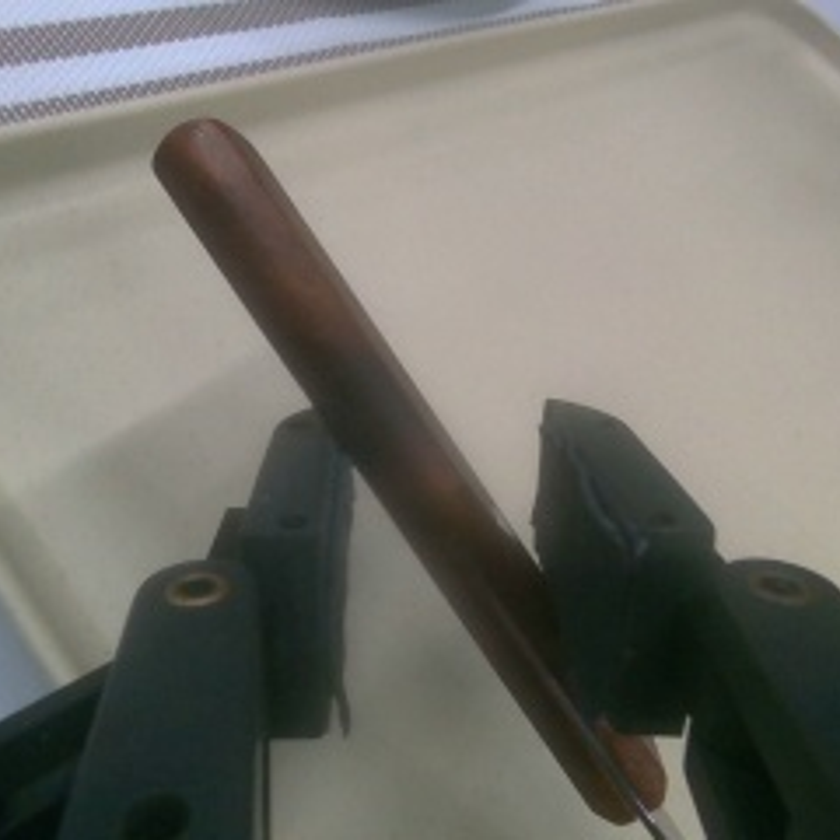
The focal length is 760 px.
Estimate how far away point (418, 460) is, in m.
0.09
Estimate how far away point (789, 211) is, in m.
0.24
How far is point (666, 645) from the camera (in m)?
0.07
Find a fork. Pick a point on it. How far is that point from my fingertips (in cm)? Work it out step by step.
Where the fingertips would meet: pixel (440, 463), depth ≈ 11.2 cm
Fork: pixel (400, 456), depth ≈ 8.5 cm
Ahead = object depth - fingertip depth = 8.5 - 11.2 = -2.7 cm
Right of the fingertips ≈ -0.7 cm
Down from the fingertips ≈ -0.2 cm
Total distance = √(ahead² + right² + down²) = √((-2.7)² + (-0.7)² + (-0.2)²) = 2.8 cm
